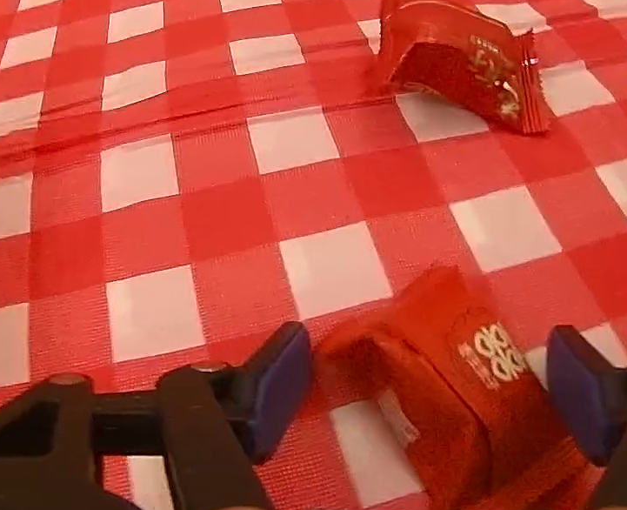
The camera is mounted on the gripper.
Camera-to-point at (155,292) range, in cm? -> 18.9
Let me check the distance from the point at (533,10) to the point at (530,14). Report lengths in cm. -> 0.6
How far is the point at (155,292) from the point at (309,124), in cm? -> 8.2
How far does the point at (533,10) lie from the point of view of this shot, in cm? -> 26.6
